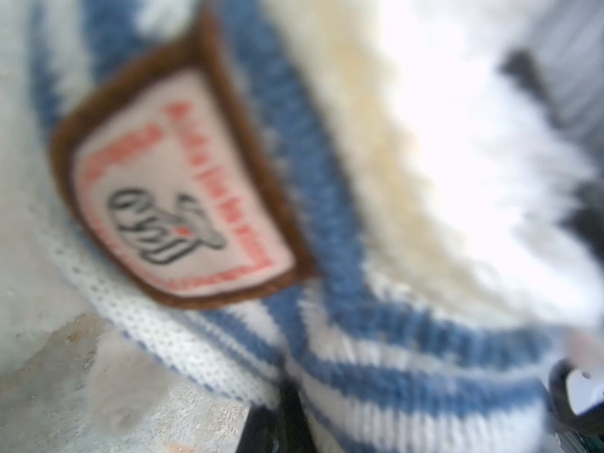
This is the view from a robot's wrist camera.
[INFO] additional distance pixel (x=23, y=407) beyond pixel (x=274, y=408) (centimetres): 7.3
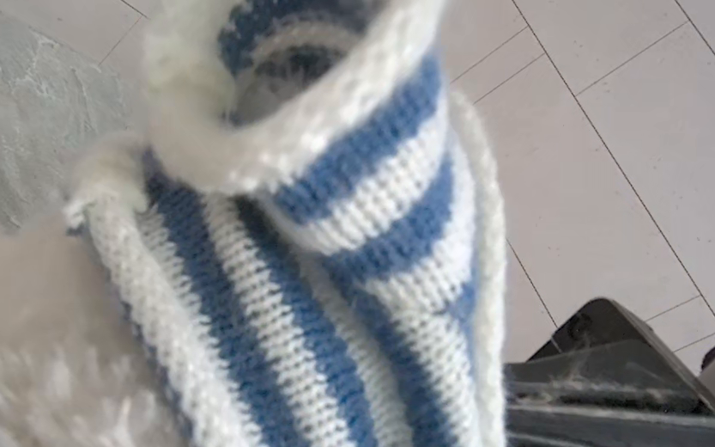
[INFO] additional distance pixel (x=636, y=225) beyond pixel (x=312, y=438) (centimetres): 61.6
